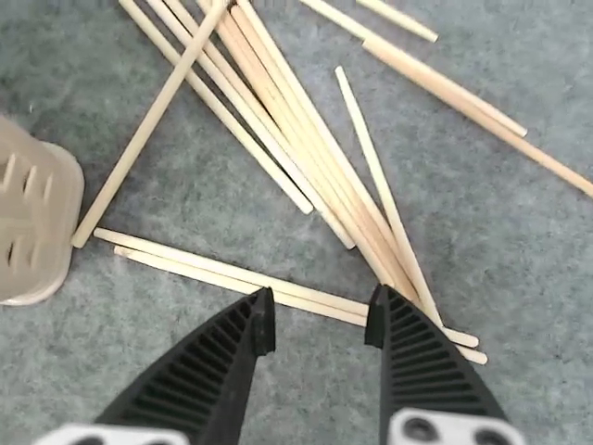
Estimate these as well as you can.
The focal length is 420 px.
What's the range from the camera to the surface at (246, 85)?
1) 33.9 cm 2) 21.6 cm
2
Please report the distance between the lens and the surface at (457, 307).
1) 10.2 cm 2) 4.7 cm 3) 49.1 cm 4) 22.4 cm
4
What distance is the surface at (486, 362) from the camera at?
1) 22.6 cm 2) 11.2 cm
1
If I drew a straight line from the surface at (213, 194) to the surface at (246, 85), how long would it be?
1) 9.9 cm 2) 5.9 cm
2
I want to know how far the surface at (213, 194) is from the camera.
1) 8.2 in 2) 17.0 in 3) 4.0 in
1
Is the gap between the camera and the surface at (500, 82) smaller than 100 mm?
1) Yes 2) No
2
